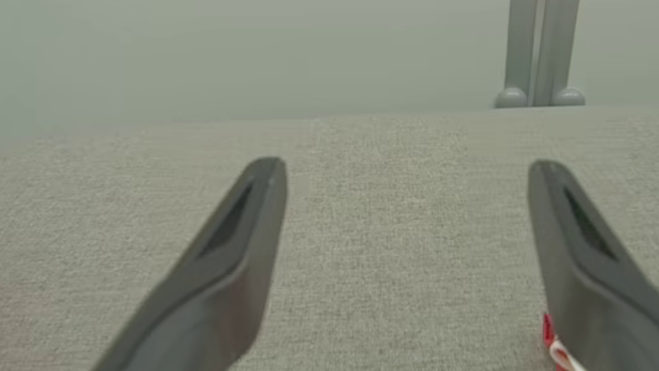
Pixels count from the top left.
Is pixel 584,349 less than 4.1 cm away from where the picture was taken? Nope
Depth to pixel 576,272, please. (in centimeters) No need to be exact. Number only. 9
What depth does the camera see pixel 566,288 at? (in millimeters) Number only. 88
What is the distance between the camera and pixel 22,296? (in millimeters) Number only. 295
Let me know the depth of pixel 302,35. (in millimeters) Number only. 703
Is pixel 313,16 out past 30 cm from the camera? Yep
